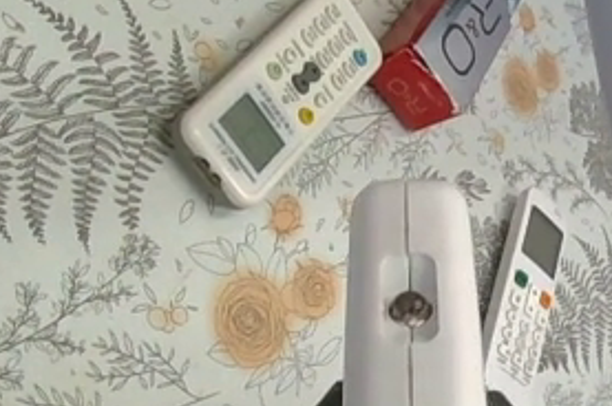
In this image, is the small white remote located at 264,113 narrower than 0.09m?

yes

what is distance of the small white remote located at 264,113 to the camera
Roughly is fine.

~15in

